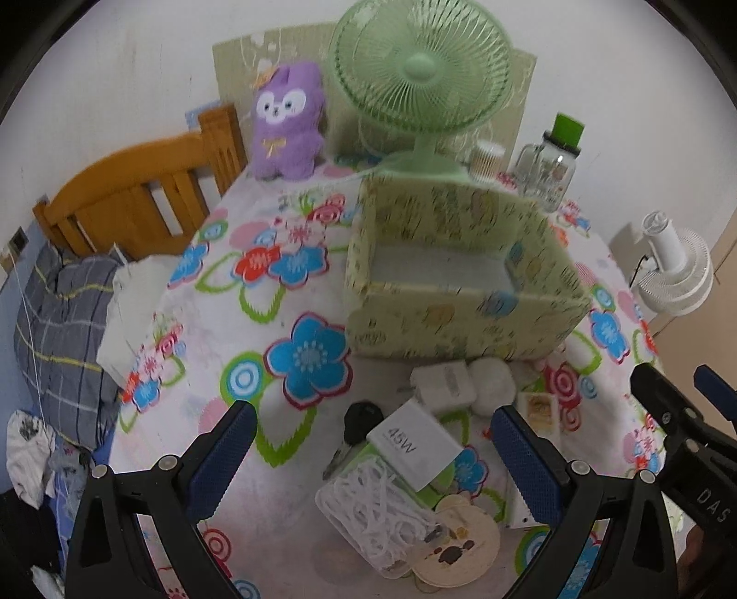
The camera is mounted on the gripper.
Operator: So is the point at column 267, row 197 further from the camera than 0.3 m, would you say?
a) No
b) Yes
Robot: b) Yes
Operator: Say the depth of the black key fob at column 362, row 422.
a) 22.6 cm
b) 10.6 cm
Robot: a) 22.6 cm
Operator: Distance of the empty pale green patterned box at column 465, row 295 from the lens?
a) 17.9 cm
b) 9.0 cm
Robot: a) 17.9 cm
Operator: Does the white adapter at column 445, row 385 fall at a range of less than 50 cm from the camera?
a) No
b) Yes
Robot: b) Yes
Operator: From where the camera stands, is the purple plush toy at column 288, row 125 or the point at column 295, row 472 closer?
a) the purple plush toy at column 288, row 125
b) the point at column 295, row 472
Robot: b) the point at column 295, row 472
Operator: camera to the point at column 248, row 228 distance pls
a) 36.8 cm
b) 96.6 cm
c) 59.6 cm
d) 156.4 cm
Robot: a) 36.8 cm
